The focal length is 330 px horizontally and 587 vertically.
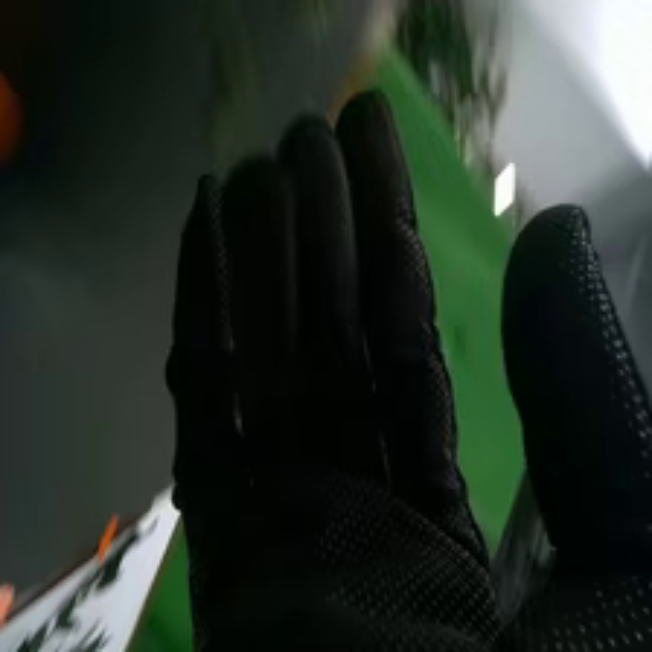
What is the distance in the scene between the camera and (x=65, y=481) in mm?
163

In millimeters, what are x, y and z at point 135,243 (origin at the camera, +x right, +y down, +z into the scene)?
(-87, -20, 146)

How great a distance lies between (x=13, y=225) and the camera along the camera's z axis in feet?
0.309

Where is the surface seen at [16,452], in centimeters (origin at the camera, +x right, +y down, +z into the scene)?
(-12.1, 2.8, 12.6)

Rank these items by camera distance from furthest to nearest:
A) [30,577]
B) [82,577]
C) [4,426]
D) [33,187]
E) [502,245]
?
[502,245], [82,577], [30,577], [4,426], [33,187]

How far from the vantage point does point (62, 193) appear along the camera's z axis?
0.343 feet

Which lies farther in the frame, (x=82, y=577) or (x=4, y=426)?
(x=82, y=577)

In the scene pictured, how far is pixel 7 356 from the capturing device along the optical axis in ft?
0.353

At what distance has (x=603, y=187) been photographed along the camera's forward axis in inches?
119.91

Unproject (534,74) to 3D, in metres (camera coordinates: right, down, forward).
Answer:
(1.808, -1.239, 2.875)

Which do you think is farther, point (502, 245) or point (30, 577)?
point (502, 245)

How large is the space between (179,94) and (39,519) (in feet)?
0.427

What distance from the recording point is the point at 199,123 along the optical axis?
0.158 metres

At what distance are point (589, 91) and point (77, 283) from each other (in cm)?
363.3

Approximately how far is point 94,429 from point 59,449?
0.020m

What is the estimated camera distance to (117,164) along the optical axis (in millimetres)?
121

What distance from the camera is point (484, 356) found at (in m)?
1.487

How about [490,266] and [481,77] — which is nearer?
[490,266]

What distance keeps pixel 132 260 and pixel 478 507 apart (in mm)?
1627

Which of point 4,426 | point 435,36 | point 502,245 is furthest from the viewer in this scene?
point 435,36

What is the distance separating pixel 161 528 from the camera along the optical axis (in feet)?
1.159

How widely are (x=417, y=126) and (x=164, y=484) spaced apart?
1419 mm

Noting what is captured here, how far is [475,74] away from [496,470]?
90.06 inches
